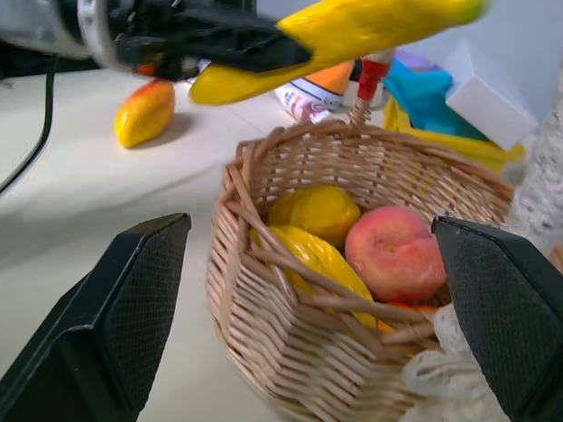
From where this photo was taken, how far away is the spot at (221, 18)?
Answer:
~17.0 cm
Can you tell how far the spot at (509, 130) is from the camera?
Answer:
~34.0 cm
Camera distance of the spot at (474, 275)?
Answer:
~8.1 cm
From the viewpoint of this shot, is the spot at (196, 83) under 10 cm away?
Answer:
no
